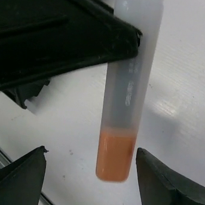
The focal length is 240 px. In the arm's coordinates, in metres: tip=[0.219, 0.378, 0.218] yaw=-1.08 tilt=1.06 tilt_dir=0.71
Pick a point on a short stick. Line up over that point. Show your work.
Short stick: at (126, 89)
Where the gripper would land: (148, 156)
Error right in the image: about 0.030 m, after correcting for the viewing angle (in raw pixels, the point is left of the landing spot)
Error up in the image: about 0.034 m
Image right, in the arm's axes = (cos(yaw), sin(yaw)) = (cos(-1.08), sin(-1.08)) = (0.471, -0.882)
Image up, in the arm's axes = (-sin(yaw), cos(yaw)) = (0.882, 0.471)
Move = error right * image right + error up * image up = 0.030 * (0.471, -0.882) + 0.034 * (0.882, 0.471) = (0.044, -0.010) m
New position = tip + move = (0.219, 0.378) + (0.044, -0.010) = (0.263, 0.368) m
Distance to move = sqrt(0.044^2 + (-0.010)^2) = 0.045 m
Lined up already (within 0.02 m)? 0.045 >= 0.02, so no
